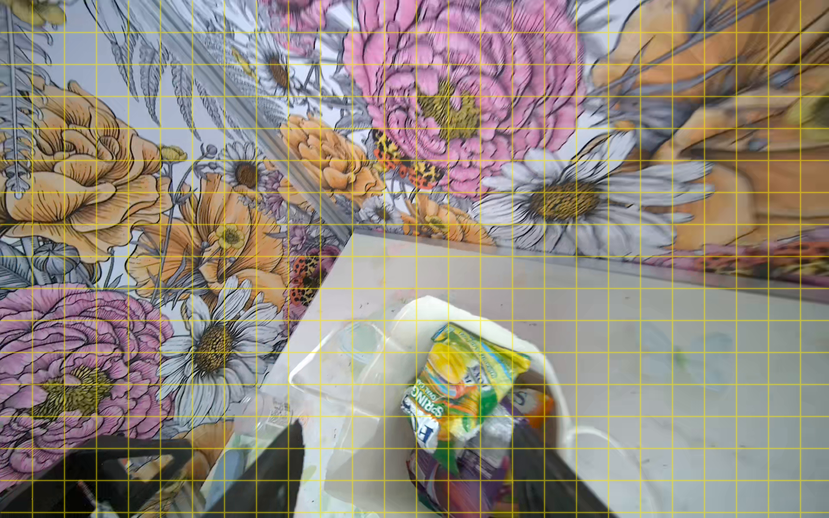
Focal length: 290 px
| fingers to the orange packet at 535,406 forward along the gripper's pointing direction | 18 cm |
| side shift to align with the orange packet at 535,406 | right: 16 cm |
